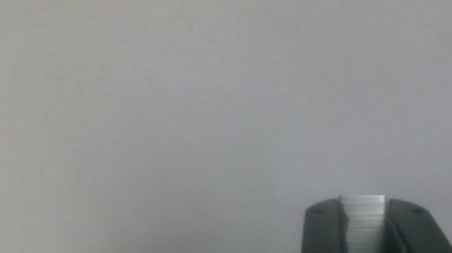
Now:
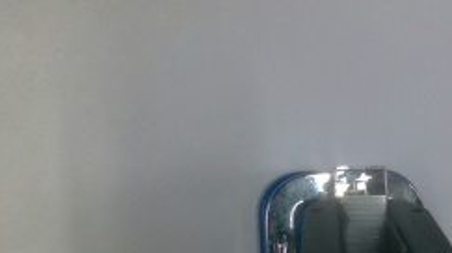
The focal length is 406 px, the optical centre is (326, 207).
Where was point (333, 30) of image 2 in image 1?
out of view
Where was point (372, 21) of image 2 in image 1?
out of view
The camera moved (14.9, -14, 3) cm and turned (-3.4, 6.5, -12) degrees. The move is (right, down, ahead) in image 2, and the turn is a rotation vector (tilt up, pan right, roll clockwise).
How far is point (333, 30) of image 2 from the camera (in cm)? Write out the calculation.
In image 1: out of view, so can't triangulate
Depth ~ 16.0 cm
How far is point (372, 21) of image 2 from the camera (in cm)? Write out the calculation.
In image 1: out of view, so can't triangulate
Depth ~ 16.2 cm
